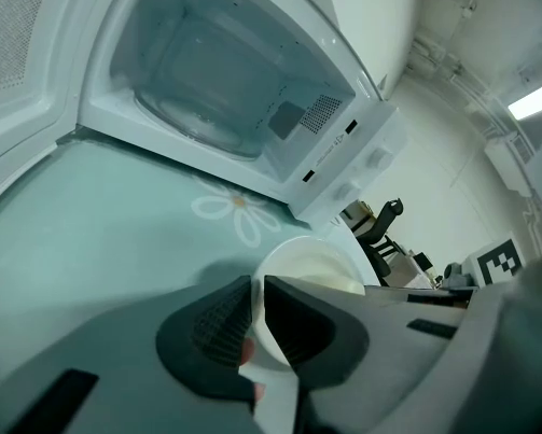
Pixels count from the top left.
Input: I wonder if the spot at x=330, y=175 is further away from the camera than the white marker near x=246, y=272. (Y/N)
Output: Not in the image
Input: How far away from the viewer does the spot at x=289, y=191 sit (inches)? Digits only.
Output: 10.9
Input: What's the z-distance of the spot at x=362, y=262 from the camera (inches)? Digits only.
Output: 16.8
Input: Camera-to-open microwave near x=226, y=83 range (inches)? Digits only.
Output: 12.0
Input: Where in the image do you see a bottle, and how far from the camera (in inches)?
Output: Not in frame
